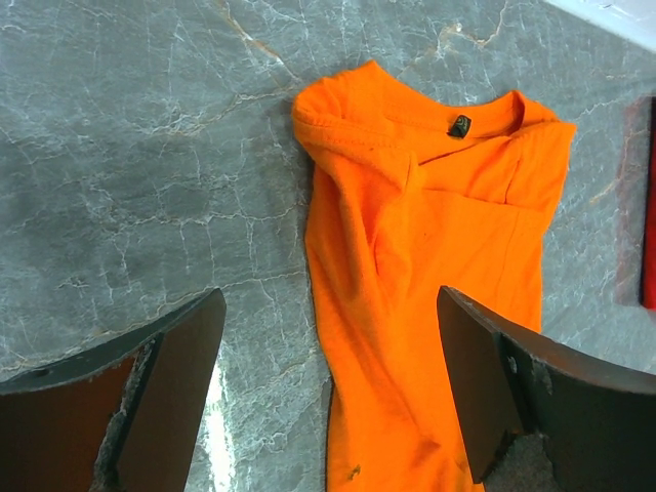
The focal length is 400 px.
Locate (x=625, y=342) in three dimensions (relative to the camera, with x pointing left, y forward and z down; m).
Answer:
(-0.333, 0.452, 0.108)

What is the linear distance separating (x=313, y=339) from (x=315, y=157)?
9.5cm

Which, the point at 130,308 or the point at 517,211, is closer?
the point at 130,308

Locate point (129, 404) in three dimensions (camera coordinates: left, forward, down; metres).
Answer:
(0.041, 0.080, 0.031)

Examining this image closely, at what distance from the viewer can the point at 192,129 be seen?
0.173 meters

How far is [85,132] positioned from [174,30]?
5.7cm

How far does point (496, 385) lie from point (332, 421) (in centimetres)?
14.4

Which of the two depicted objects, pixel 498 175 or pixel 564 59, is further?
pixel 564 59

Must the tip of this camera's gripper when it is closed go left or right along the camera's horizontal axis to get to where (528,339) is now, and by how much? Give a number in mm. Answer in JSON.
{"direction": "right", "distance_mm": 47}

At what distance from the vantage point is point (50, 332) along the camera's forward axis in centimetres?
14.8

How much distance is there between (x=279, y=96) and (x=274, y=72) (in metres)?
0.012

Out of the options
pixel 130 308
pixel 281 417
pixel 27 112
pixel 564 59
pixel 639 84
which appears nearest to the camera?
pixel 27 112

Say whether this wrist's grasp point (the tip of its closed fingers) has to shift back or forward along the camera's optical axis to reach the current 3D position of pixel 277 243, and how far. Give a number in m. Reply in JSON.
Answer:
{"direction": "forward", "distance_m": 0.050}

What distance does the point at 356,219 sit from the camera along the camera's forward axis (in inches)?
7.41

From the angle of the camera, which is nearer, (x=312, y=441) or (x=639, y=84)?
(x=312, y=441)

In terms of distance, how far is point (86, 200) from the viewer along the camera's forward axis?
0.152 metres

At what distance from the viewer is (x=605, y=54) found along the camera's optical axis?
1.276 ft

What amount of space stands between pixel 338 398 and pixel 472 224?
141mm

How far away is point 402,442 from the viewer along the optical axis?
0.762ft

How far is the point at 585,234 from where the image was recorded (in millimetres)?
384

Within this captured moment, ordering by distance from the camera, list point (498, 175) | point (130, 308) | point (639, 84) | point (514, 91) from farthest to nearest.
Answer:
point (639, 84) > point (514, 91) > point (498, 175) > point (130, 308)

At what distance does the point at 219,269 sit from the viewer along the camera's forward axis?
0.602 feet

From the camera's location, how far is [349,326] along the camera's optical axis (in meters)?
0.211

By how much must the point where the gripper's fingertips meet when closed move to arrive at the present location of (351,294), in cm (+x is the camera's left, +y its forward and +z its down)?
(-1.0, 4.8, 0.4)

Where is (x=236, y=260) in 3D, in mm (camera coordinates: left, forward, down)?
(46, 188, 6)

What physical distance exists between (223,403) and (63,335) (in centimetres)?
7.5

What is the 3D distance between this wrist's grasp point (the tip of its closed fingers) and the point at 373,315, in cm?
5.3
